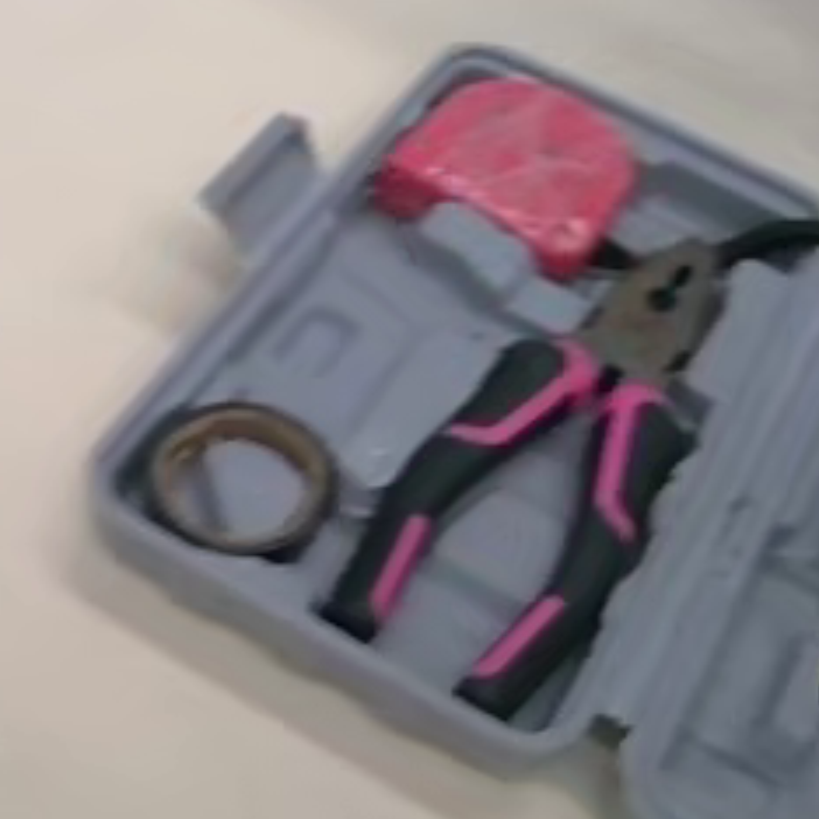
the dark tape roll measured width: 4.5 cm
depth reading for the dark tape roll: 31.2 cm
distance between the pliers seen at (614, 369) and the dark tape roll seen at (194, 432): 10.5 cm
camera-to-pliers distance: 33.6 cm
